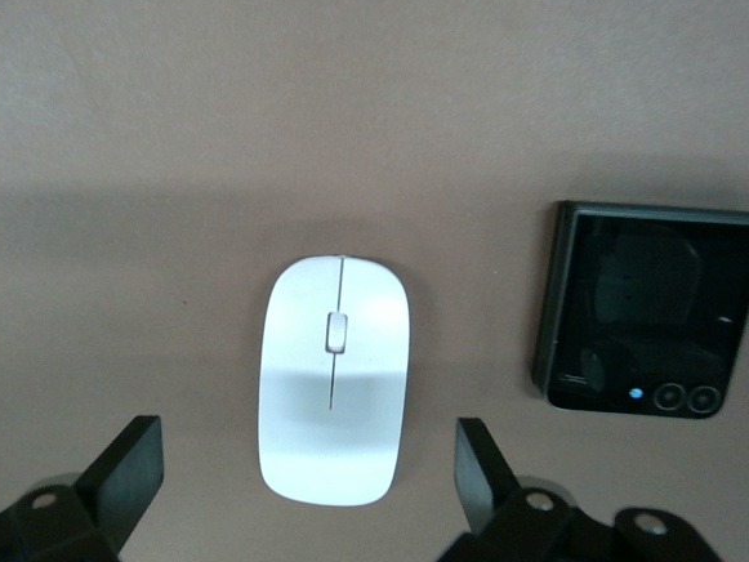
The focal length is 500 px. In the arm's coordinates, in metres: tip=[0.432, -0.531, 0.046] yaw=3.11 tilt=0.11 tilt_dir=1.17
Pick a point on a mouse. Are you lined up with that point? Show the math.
Mouse: at (338, 322)
Going straight down, the gripper lands at: (316, 405)
Error right in the picture ≈ 0.009 m
Error up in the picture ≈ 0.032 m
Picture right, in the arm's axes = (cos(yaw), sin(yaw)) = (cos(3.11), sin(3.11)) = (-1.000, 0.032)
Picture up, in the arm's axes = (-sin(yaw), cos(yaw)) = (-0.032, -1.000)
Move = error right × picture right + error up × picture up = 0.009 × (-1.000, 0.032) + 0.032 × (-0.032, -1.000) = (-0.010, -0.032) m
Target = tip + move = (0.432, -0.531) + (-0.010, -0.032) = (0.422, -0.563) m
Length of the move = √((-0.010)² + (-0.032)²) = 0.034 m
Lined up (within 0.02 m)? 0.034 ≥ 0.02, so no
